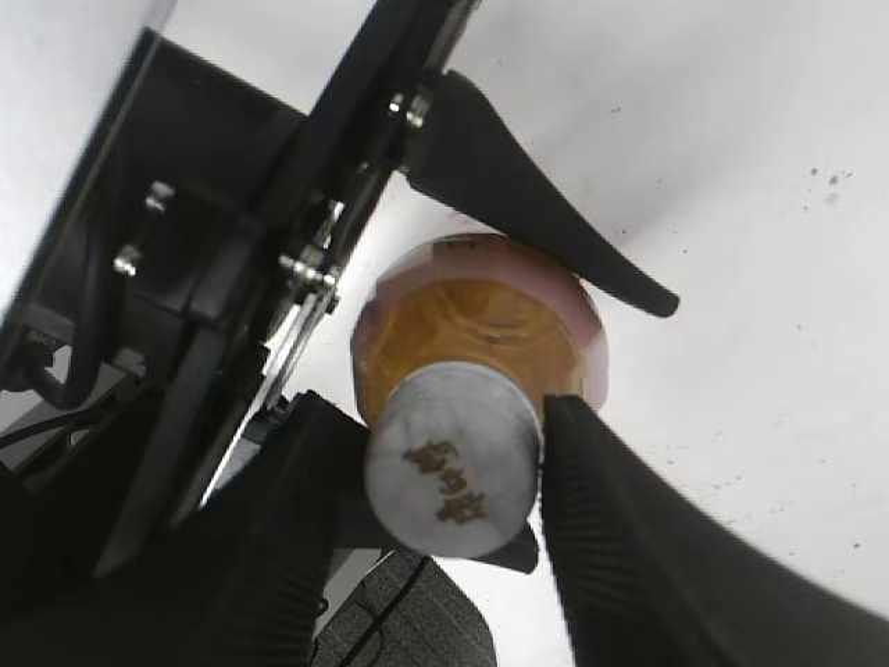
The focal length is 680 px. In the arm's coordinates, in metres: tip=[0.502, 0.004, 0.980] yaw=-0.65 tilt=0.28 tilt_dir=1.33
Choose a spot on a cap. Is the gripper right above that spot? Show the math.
Cap: at (453, 459)
Spot straight below the gripper: (441, 451)
Offset right in the image ≈ 0.003 m
Offset up in the image ≈ 0.003 m
Image right, in the arm's axes = (cos(yaw), sin(yaw)) = (cos(-0.65), sin(-0.65)) = (0.796, -0.605)
Image up, in the arm's axes = (-sin(yaw), cos(yaw)) = (0.605, 0.796)
Move = offset right × image right + offset up × image up = 0.003 × (0.796, -0.605) + 0.003 × (0.605, 0.796) = (0.004, 0.001) m
Goal = tip + move = (0.502, 0.004) + (0.004, 0.001) = (0.506, 0.005) m
Length of the move = √(0.004² + 0.001²) = 0.004 m
Lined up (within 0.02 m)? 0.004 < 0.02, so yes
